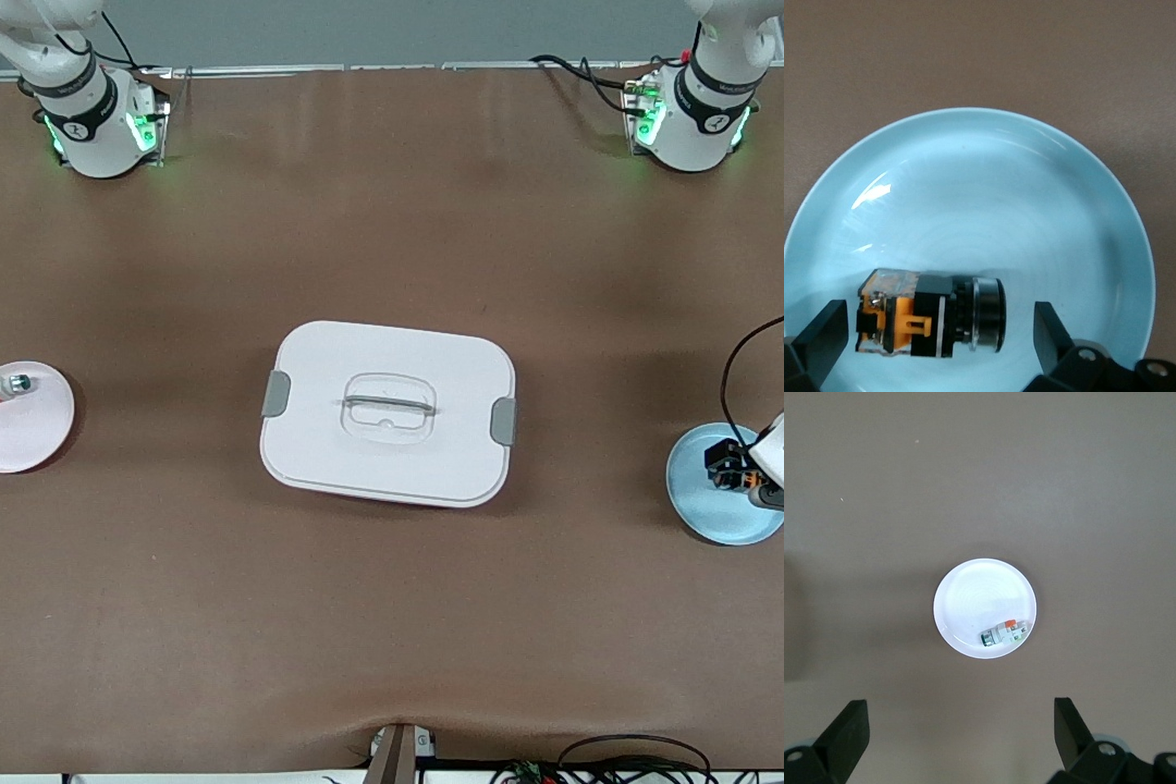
Input: What do the fingertips have to move, sideways, up/down and forward/back, to reach the light blue plate at (966, 204)?
[A] 13 millimetres to the right, 59 millimetres up and 6 millimetres forward
[B] 13 millimetres to the right, 59 millimetres down and 6 millimetres forward
Output: A
Input: Please report the distance between the fingertips and the orange switch at (933, 327).
[A] 26 millimetres
[B] 55 millimetres
Output: A
